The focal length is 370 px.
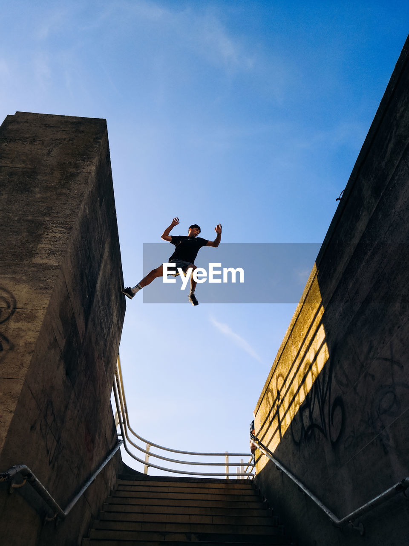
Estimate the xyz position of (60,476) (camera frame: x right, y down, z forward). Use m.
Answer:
(-1.66, 2.34, 4.29)

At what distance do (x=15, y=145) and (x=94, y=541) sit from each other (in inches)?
208

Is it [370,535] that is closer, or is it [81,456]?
[370,535]

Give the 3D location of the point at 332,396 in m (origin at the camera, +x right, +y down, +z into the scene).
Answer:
(1.60, 1.54, 4.65)

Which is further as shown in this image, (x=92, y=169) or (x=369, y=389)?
(x=92, y=169)

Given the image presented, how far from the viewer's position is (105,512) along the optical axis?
605 centimetres

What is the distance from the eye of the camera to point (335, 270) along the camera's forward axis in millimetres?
4812

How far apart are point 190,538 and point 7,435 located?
11.8 feet

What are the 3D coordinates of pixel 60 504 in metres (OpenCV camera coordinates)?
(-1.67, 2.68, 4.30)

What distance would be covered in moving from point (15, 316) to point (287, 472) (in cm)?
448

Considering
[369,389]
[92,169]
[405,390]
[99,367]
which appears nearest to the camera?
[405,390]

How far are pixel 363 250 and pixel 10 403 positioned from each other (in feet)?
12.4

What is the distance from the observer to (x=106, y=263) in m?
5.44

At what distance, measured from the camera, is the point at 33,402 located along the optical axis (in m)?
3.39

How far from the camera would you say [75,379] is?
4.54 m

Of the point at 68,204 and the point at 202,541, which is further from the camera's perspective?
the point at 202,541

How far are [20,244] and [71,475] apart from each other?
2.96 metres

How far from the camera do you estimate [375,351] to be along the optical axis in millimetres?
3777

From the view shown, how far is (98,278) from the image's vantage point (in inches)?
201

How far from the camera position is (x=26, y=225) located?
405 centimetres

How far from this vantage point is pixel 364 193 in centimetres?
413

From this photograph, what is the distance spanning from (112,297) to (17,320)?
261 cm

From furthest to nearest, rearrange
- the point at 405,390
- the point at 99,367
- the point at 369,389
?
the point at 99,367
the point at 369,389
the point at 405,390
